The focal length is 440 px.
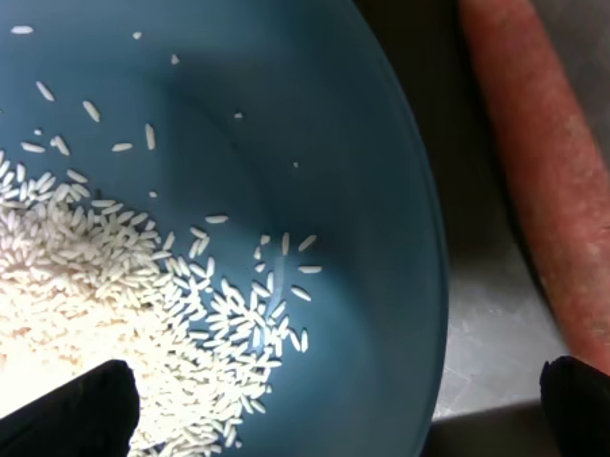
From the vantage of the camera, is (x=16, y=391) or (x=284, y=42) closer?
(x=284, y=42)

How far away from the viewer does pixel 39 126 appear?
136 millimetres

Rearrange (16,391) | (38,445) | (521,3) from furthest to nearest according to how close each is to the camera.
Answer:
(16,391) > (521,3) > (38,445)

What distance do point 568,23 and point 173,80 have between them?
111mm

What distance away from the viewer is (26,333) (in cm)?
14.4

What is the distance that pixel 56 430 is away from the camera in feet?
0.248

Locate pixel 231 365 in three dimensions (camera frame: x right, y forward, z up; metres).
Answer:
(-0.023, 0.140, -0.043)

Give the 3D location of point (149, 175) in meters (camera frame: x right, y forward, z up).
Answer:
(-0.046, 0.134, 0.016)

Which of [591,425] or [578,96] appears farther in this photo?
[578,96]

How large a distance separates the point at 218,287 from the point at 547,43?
0.363ft

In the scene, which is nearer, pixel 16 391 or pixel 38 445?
pixel 38 445

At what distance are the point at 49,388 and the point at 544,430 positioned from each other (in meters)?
0.159

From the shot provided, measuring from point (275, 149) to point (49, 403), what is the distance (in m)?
0.080

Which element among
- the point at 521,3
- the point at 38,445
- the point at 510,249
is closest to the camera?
the point at 38,445

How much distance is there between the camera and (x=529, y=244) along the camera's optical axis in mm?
113

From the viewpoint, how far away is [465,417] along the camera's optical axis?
5.46 inches

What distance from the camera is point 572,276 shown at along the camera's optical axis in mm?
103

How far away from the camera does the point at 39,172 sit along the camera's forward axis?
13.8 cm

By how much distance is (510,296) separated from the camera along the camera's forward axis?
13.0 centimetres

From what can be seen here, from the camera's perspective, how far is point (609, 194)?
10.0cm

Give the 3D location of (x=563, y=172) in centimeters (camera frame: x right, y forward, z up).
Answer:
(6.2, 10.1, 1.3)

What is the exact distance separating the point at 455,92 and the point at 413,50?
0.055 feet

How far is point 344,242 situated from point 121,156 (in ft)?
0.234
